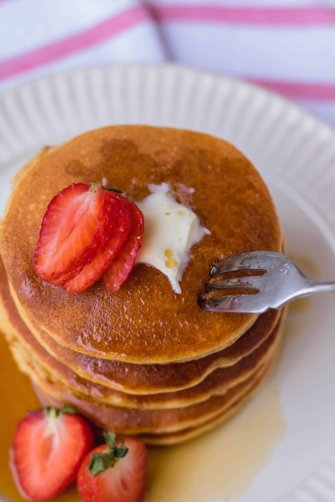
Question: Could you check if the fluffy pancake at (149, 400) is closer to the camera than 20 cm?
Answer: No.

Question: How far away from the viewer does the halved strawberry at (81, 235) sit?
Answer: I'd estimate 23.8 cm.

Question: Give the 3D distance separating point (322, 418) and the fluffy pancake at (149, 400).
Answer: About 7.6 cm, straight-line.

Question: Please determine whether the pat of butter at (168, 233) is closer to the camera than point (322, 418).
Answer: Yes.

